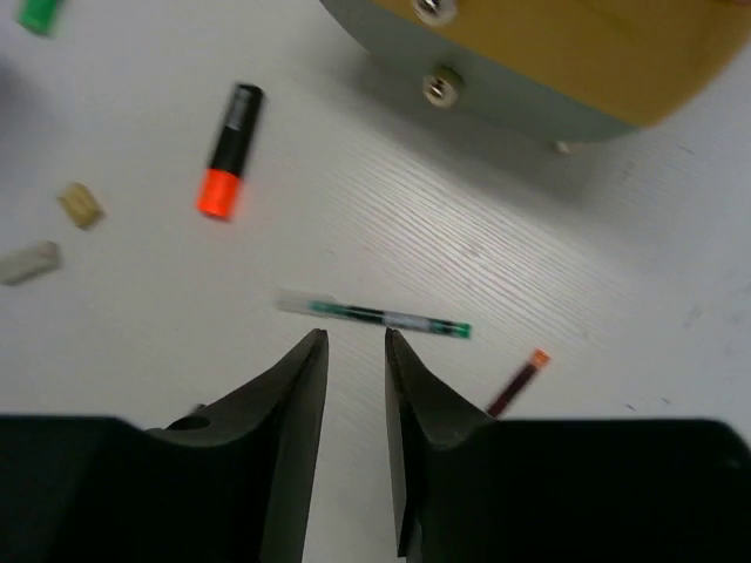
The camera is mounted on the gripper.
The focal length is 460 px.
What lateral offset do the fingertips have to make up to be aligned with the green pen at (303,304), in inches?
1.9 to the left
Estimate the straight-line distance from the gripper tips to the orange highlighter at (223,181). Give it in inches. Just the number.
9.6
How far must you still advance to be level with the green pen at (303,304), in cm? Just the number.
12.1
